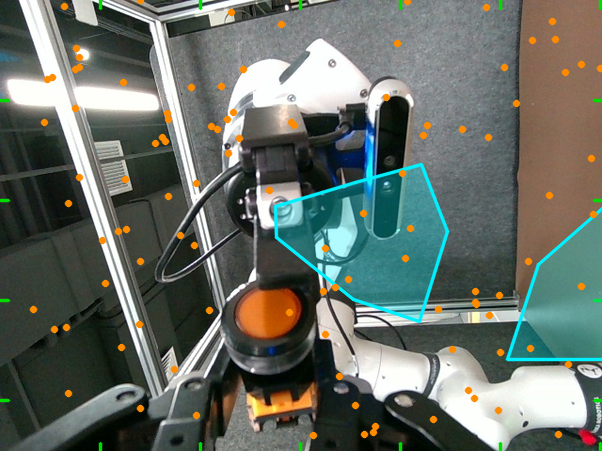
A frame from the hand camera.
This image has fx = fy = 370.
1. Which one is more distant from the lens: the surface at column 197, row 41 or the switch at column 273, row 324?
surface at column 197, row 41
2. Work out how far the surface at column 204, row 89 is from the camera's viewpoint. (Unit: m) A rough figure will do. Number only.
1.4
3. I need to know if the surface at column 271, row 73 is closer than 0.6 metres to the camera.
Yes
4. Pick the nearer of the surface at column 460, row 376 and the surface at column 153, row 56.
surface at column 460, row 376
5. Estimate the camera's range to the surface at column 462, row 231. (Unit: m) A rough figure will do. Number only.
1.4
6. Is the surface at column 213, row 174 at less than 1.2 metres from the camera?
No
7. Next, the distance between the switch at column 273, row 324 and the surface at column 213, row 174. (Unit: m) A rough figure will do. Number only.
1.5
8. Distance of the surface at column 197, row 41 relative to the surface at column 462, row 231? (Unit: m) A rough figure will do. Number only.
1.2
